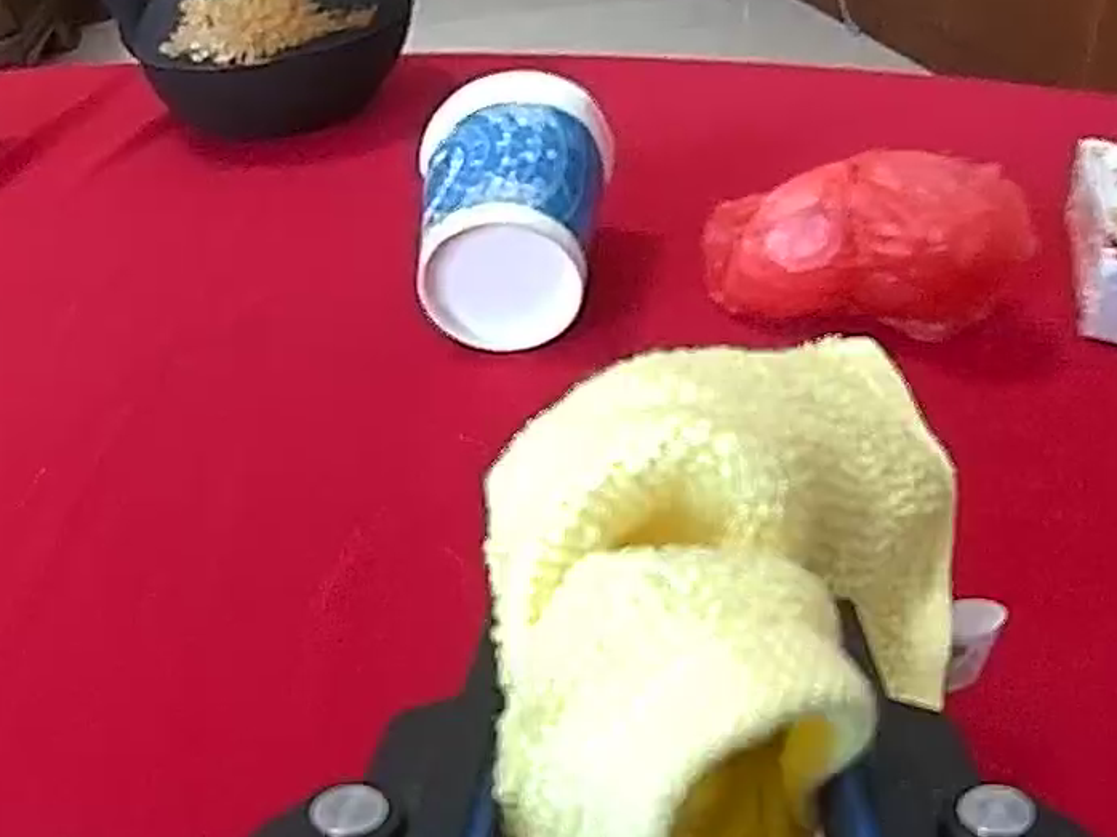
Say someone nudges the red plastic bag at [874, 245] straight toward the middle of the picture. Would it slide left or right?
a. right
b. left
b.
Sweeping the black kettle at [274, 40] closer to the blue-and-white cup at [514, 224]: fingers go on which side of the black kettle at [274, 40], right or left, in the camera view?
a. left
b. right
a.
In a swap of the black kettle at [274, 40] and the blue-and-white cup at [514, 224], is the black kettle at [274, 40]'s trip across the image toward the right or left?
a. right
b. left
a.
